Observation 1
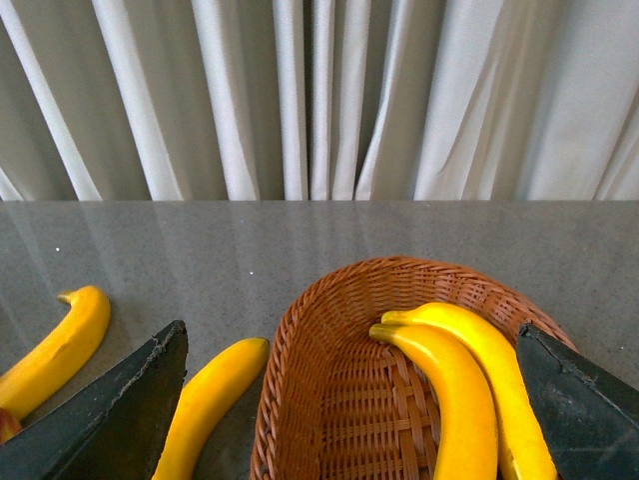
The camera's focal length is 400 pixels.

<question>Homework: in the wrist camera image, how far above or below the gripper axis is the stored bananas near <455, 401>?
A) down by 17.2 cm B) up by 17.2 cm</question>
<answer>A</answer>
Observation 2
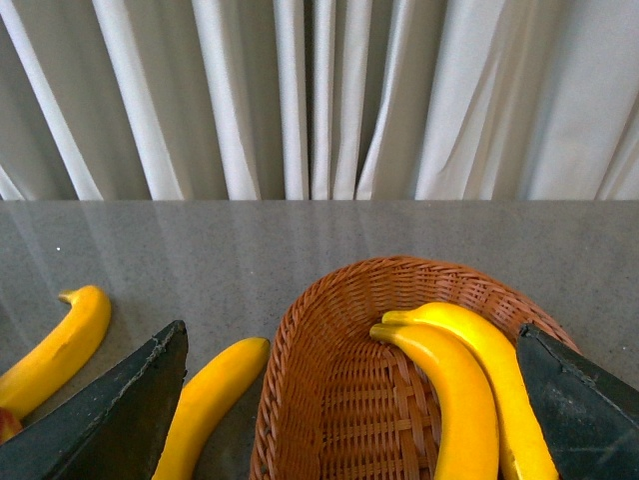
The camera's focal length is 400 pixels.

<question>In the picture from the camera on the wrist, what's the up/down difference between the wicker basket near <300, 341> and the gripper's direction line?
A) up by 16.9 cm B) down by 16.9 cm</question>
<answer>B</answer>
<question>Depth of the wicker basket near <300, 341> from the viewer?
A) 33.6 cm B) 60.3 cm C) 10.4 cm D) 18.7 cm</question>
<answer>A</answer>
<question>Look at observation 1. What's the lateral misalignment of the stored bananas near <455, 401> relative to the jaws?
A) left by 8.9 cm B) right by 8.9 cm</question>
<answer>B</answer>
